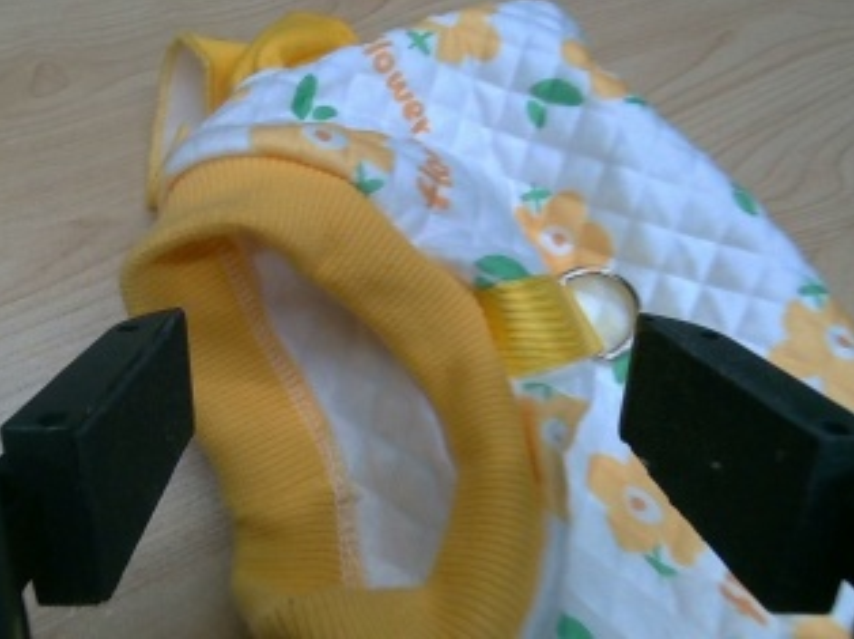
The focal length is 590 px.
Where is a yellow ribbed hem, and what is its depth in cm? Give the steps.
Position in the image: (273, 202)
Opposite edges: (210, 455), (493, 349)
Size in the image = √((493 − 210)² + (455 − 349)²) = 302 px
True size ≈ 6.1 cm
Distance from the camera = focal length × true size / size in the image = 590 × 6.1 / 302 = 11.9 cm
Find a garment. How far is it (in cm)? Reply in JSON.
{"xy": [425, 167], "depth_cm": 12.8}
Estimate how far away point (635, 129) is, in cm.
14.9
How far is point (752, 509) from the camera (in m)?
0.069
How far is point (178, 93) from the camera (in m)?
0.184
